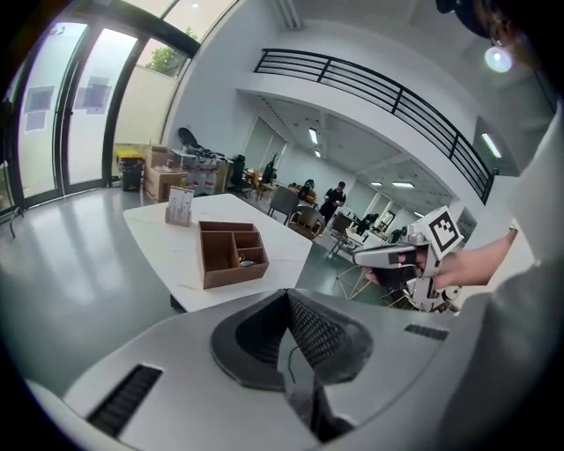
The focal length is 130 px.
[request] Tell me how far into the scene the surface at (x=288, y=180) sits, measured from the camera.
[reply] about 5318 mm
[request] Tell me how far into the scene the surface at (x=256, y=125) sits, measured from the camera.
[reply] about 3690 mm
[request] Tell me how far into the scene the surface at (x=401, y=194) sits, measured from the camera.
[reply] about 4007 mm
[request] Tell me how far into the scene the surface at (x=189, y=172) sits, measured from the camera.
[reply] about 1974 mm
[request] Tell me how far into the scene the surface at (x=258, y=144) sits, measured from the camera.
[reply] about 4420 mm
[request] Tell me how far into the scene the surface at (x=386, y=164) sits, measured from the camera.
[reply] about 2938 mm
